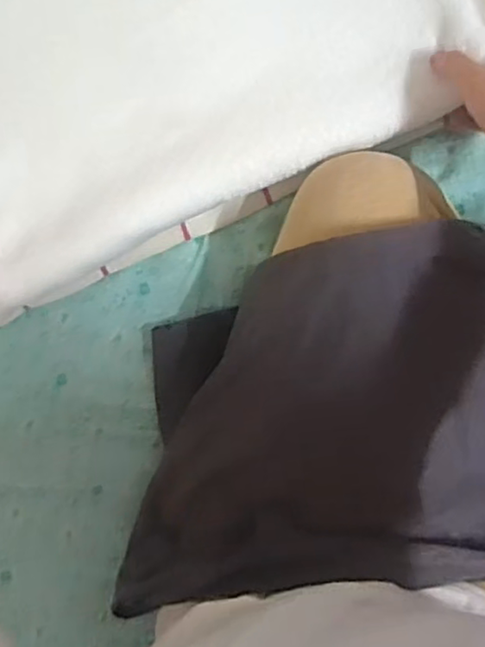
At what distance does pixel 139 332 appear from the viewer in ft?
1.939

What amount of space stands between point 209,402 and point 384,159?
0.237m

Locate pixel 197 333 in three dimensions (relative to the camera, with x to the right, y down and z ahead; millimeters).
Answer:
(-41, 7, 570)

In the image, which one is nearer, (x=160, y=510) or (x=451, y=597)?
(x=451, y=597)

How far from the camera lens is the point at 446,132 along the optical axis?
1.756ft

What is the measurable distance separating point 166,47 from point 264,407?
298mm

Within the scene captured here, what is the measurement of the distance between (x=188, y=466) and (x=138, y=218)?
0.210 meters

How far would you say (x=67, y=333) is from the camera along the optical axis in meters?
0.597

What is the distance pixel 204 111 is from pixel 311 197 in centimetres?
11.2

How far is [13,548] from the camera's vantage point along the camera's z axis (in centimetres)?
62.4

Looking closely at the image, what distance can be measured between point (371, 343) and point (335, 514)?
136 millimetres

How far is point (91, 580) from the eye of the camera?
0.633m

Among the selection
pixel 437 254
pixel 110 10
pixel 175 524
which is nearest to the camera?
pixel 437 254

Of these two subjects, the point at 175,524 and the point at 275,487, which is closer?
the point at 275,487

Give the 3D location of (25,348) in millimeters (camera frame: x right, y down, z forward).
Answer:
(-206, 22, 599)

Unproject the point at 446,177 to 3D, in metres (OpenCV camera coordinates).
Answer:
(0.175, -0.127, 0.542)

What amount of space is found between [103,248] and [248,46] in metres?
0.203

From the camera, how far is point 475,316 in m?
0.476

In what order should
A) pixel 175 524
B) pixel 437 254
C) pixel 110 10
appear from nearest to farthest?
pixel 437 254
pixel 110 10
pixel 175 524

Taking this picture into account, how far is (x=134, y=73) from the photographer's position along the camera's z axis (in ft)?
1.622

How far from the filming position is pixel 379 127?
48.9cm

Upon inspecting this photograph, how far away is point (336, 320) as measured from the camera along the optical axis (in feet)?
1.524
